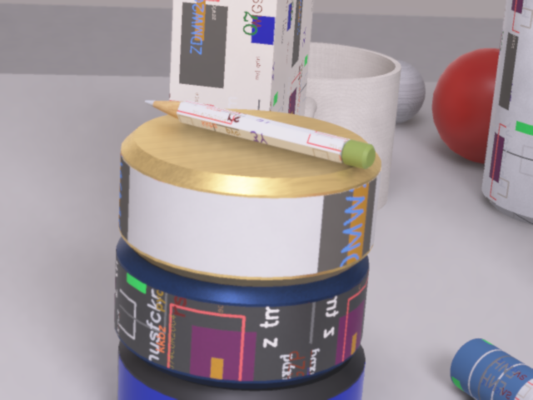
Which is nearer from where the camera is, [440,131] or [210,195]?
[210,195]

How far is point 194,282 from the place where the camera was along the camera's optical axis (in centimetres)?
36.9

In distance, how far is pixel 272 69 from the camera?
1.514ft

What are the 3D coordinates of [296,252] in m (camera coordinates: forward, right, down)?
(0.362, 0.009, 0.016)

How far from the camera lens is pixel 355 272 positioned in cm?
38.9

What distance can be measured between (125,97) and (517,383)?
0.471m

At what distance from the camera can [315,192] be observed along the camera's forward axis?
358mm

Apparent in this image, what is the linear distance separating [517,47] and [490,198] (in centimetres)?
8.6

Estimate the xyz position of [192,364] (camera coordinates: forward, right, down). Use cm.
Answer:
(37.4, -2.3, 5.1)

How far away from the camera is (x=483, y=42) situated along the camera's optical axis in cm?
476.1

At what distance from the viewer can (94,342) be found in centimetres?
48.0

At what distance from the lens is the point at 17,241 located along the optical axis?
57.7cm

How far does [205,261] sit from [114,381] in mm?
109

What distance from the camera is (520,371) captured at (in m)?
0.435

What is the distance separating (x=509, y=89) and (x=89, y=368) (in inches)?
11.47

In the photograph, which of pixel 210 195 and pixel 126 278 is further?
pixel 126 278

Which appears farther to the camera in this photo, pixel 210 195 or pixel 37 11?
pixel 37 11
